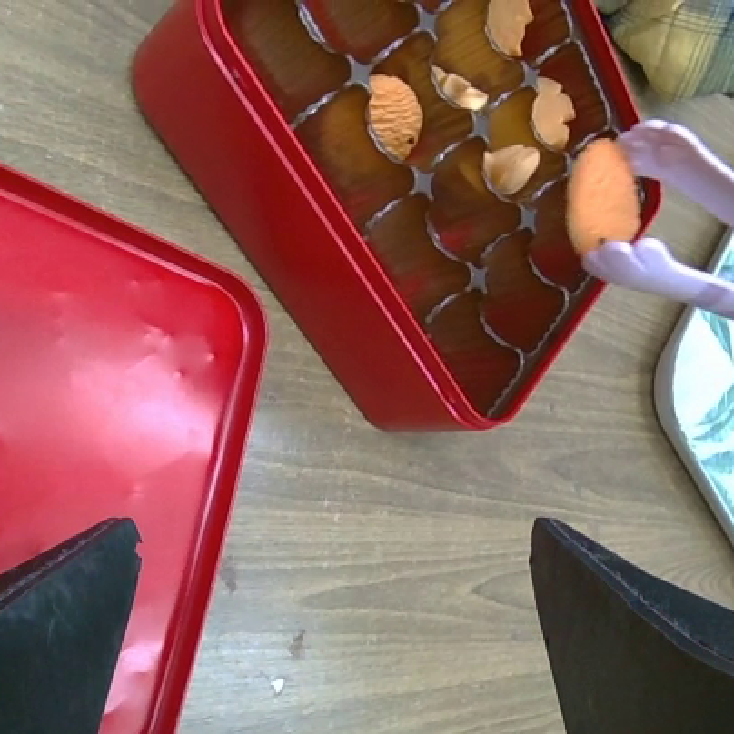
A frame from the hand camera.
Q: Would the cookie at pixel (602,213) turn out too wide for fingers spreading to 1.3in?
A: No
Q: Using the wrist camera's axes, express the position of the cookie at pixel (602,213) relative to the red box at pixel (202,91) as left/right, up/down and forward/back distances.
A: Right by 5.0in, down by 1.4in, forward by 0.4in
